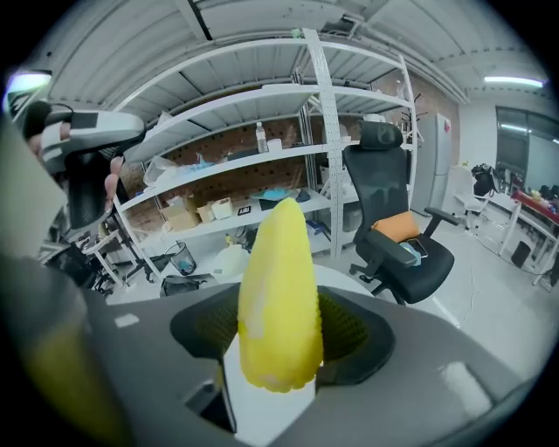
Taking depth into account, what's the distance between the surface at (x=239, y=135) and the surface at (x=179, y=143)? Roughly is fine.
67 cm
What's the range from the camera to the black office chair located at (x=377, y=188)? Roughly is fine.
63 cm
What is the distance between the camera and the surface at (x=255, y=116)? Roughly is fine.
103 cm
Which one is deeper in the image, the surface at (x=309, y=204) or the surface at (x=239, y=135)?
the surface at (x=239, y=135)
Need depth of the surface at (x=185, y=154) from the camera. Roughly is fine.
120 cm
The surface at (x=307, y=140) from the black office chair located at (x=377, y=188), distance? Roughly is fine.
93 cm
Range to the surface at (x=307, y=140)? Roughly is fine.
124 cm
